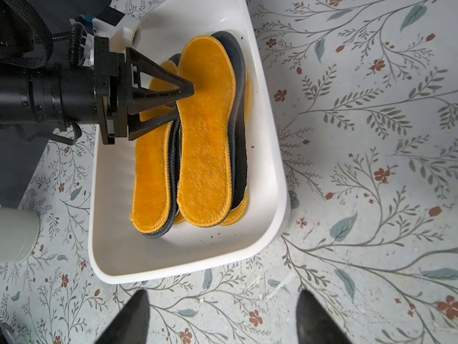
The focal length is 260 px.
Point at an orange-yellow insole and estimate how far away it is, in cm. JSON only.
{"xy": [203, 196], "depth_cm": 28.5}
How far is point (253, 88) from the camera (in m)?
0.35
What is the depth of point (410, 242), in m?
0.23
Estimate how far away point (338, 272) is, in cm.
24.4
